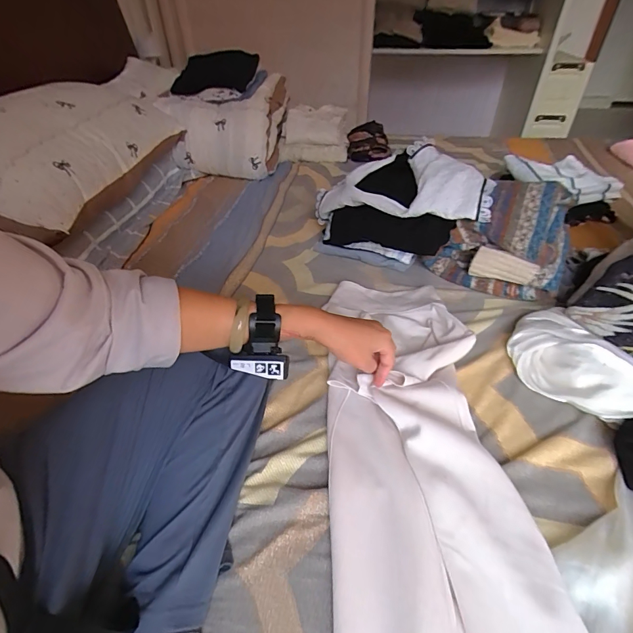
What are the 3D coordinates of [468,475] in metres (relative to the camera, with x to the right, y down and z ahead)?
(0.175, 0.183, 0.435)

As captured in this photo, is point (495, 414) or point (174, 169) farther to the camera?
point (174, 169)

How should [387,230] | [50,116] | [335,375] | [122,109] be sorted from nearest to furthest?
[335,375] < [387,230] < [50,116] < [122,109]

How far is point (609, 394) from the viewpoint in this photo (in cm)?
50.3

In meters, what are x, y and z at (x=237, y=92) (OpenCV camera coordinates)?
(-0.258, -0.732, 1.233)

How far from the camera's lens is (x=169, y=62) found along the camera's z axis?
1849mm

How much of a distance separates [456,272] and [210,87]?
40.59 inches

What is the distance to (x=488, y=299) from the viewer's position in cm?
74.2

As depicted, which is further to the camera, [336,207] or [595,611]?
[336,207]

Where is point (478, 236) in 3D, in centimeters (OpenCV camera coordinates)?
(31.3, -15.6, 73.1)

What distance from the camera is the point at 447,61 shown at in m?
1.818

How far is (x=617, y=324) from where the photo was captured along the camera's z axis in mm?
549

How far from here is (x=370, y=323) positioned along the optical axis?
47.7 cm

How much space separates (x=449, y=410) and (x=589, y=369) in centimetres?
21.0

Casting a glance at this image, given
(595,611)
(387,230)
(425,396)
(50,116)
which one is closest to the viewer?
(595,611)

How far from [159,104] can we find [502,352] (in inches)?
47.57

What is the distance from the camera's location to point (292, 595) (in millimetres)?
383

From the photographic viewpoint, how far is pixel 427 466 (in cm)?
44.8

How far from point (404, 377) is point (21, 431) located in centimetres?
49.0

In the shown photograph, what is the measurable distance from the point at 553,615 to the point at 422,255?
0.596 m

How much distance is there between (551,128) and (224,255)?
1.885 meters

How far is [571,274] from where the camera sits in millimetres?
746

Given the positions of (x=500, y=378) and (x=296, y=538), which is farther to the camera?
(x=500, y=378)
